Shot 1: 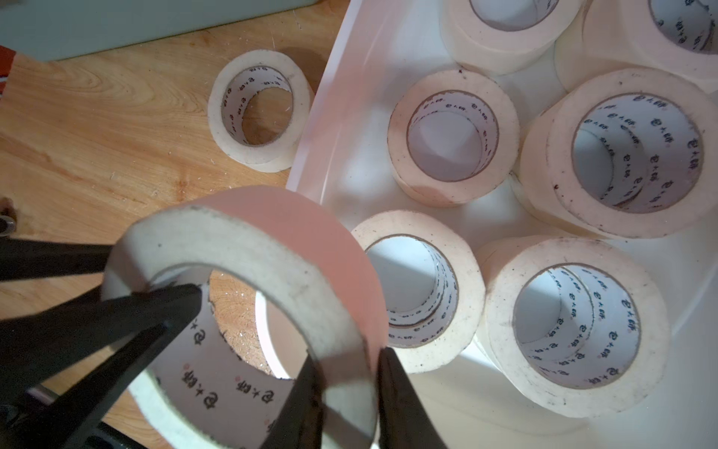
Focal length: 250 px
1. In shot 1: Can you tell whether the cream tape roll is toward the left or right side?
Right.
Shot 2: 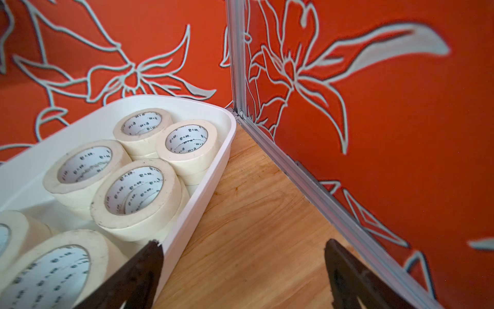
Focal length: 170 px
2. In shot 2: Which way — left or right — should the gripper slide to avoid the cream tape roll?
Right.
